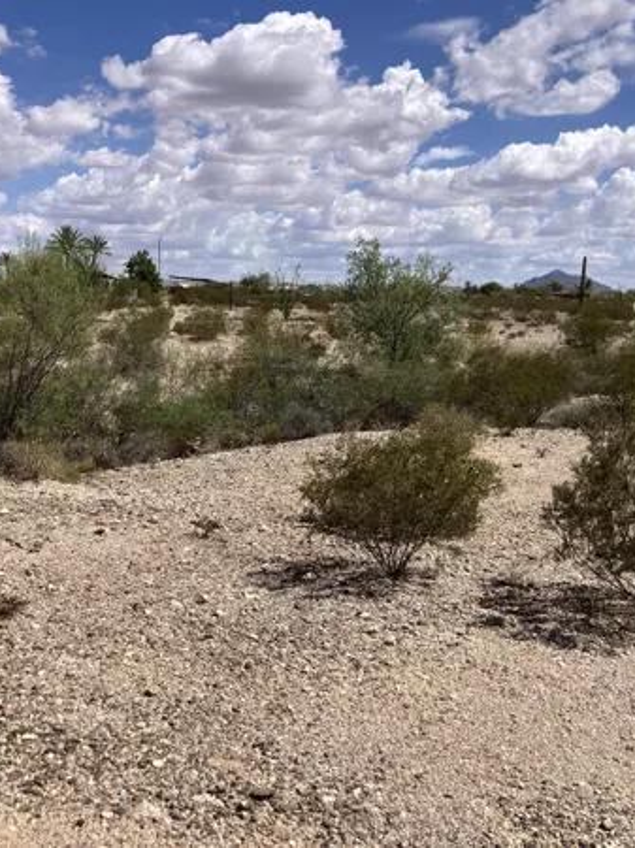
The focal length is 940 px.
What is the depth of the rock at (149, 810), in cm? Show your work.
Edges: (133, 809), (169, 816)
True span ≈ 17.1 cm
Span in the image = √((169 - 133)² + (816 - 809)²) = 37 px
Distance from the camera = focal length · true span / span in the image = 940 · 17.1 / 37 = 434.4 cm
